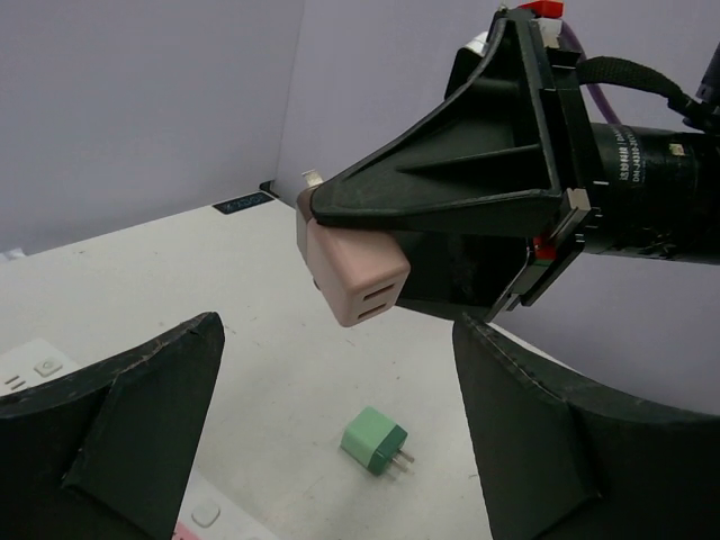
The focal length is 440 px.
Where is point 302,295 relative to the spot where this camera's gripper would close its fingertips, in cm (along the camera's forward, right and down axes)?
(40.8, -5.7, 1.0)

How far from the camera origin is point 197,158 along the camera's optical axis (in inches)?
25.81

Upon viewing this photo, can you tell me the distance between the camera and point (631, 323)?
0.56m

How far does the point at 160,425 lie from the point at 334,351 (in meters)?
0.39

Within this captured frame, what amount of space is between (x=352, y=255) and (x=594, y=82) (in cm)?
13.2

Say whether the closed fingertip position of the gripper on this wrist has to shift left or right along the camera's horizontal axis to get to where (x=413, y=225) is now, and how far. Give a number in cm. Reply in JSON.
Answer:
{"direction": "right", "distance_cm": 2.6}

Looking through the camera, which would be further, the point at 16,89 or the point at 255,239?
the point at 255,239

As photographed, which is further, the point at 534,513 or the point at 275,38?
the point at 275,38

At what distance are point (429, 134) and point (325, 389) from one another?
0.33m

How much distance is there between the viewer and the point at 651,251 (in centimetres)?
18.8

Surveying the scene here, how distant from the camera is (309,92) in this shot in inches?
28.11

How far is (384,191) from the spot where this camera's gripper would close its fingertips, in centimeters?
4.8

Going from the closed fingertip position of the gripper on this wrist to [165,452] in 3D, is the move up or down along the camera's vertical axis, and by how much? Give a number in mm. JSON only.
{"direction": "down", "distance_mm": 27}

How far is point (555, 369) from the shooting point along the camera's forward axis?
0.09 meters

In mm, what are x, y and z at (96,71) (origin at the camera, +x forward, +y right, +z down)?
(484, -283, -224)

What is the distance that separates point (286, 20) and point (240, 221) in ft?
1.01

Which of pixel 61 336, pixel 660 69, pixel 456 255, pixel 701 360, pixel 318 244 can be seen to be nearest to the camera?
pixel 318 244

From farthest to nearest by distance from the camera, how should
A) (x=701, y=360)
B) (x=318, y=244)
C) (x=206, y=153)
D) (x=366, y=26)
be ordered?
(x=206, y=153) > (x=366, y=26) > (x=701, y=360) > (x=318, y=244)

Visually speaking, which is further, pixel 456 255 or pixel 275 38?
pixel 275 38

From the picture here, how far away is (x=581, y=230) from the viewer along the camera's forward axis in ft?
0.51

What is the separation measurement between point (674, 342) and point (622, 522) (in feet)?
1.99

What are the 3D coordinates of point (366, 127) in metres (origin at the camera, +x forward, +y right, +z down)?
(0.678, 0.023, -0.225)

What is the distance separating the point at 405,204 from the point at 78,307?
1.407 feet

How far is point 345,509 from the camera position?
13.67 inches

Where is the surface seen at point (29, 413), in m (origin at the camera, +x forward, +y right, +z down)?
(0.066, -0.049, 0.021)

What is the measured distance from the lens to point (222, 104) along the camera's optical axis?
642mm

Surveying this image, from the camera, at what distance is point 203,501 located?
0.30 metres
